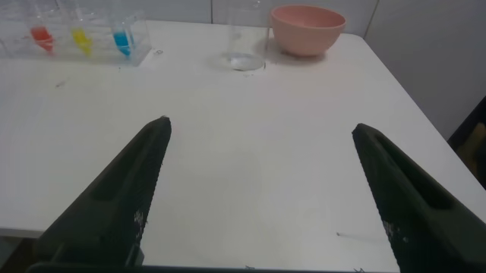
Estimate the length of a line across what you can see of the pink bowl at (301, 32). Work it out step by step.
Actual size ≈ 12.6 cm
Edges: (273, 30), (342, 30)
Size in pixels = 342 − 273 = 69 px
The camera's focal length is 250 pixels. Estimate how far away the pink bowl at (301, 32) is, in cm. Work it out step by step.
Depth = focal length × actual size ÷ size in pixels = 250 × 12.6 ÷ 69 = 45.7 cm
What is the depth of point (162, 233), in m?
0.222
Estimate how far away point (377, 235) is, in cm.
22.9
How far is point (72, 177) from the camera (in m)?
0.262
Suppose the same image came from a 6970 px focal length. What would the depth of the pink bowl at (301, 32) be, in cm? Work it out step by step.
Depth = focal length × actual size ÷ size in pixels = 6970 × 12.6 ÷ 69 = 1272.8 cm
